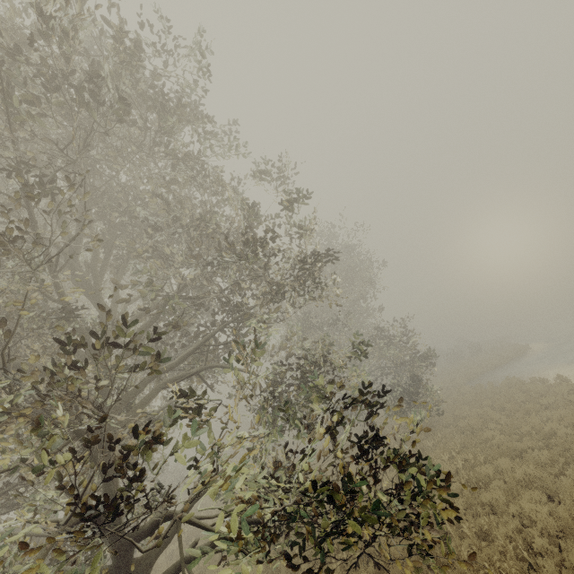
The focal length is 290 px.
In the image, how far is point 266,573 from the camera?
954 cm

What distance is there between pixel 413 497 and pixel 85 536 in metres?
4.45

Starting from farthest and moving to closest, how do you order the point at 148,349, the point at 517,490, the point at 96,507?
the point at 517,490
the point at 148,349
the point at 96,507

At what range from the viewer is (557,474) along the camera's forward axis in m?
8.05

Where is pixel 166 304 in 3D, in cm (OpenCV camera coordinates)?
(-323, 47, 769)

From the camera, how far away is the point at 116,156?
6.89 meters

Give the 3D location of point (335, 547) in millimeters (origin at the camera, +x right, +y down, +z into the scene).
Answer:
(1460, 7780, 8570)

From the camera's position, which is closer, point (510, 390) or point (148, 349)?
point (148, 349)

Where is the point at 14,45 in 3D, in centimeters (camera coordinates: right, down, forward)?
(-419, -372, 442)

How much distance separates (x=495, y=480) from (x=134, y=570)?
1071cm

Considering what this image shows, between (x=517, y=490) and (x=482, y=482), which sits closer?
(x=517, y=490)

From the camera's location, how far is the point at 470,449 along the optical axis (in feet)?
39.9

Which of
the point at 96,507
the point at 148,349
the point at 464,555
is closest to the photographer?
the point at 96,507

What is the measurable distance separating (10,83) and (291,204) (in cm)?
563

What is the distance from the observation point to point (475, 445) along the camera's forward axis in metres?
12.3

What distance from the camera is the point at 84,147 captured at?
5383 mm

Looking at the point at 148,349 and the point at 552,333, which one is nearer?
the point at 148,349

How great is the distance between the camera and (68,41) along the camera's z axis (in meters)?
4.73

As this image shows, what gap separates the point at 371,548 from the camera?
8359 mm

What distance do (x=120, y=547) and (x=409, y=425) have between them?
5.69 meters

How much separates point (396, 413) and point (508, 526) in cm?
947

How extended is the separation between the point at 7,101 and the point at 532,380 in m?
26.6

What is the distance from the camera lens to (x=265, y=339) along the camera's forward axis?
33.8 feet
